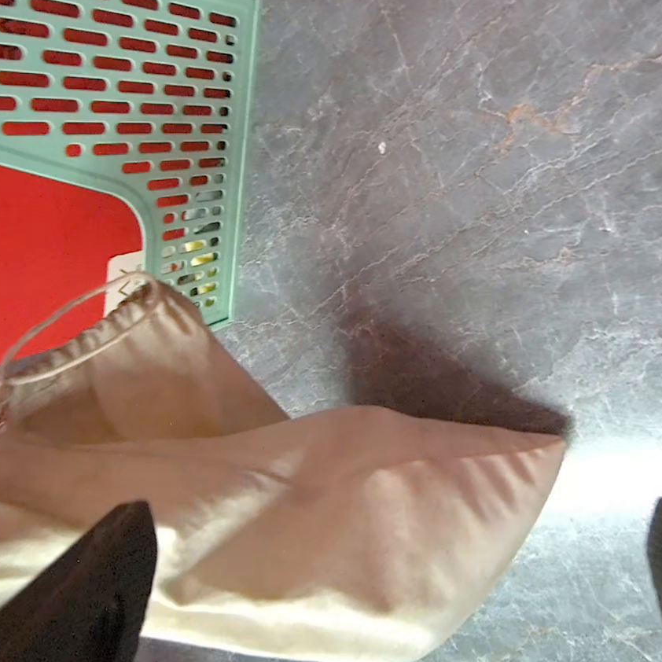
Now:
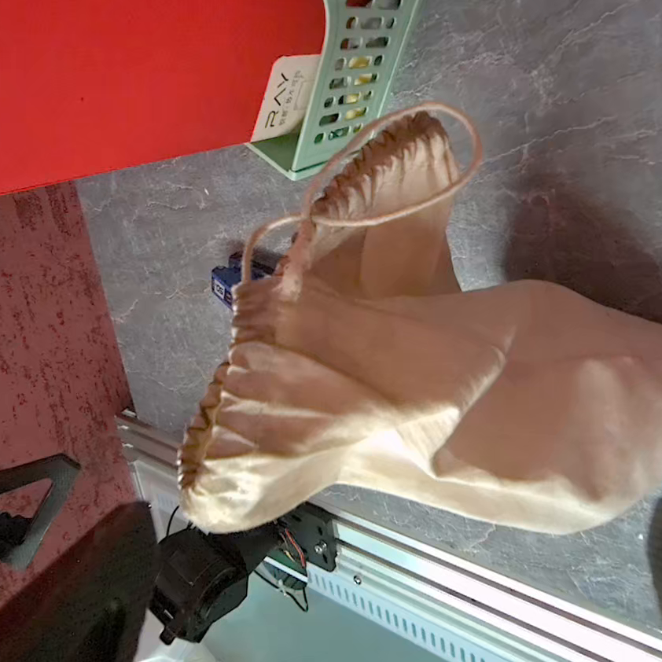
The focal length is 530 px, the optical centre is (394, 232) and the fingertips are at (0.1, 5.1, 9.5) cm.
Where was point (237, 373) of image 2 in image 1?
out of view
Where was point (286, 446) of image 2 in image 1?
out of view
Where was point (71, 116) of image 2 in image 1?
out of view
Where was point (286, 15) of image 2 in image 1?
[110, 225]
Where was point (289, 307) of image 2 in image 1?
out of view
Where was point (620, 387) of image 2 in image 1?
[409, 491]
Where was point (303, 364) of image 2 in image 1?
out of view
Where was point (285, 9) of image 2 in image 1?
[107, 221]
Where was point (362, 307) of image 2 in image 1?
[75, 450]
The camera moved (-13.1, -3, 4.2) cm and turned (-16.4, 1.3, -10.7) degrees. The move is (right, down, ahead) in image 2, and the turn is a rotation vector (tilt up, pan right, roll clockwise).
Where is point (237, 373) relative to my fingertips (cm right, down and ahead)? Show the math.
In image 1: out of view, so can't triangulate
Estimated depth ~ 13.9 cm
Right of the camera ~ -4.1 cm
Down from the camera ~ 3.5 cm
Offset = (right, down, depth) - fingertips = (-4.1, 3.5, 13.9) - (0.1, 5.1, 9.5) = (-4.2, -1.6, 4.4) cm
Between the fingers? no
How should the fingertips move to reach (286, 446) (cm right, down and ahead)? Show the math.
In image 1: out of view, so can't triangulate
Estimated depth ~ 14.0 cm
Right of the camera ~ -2.8 cm
Down from the camera ~ 5.3 cm
Offset = (right, down, depth) - fingertips = (-2.8, 5.3, 14.0) - (0.1, 5.1, 9.5) = (-2.9, 0.2, 4.5) cm
Between the fingers? no
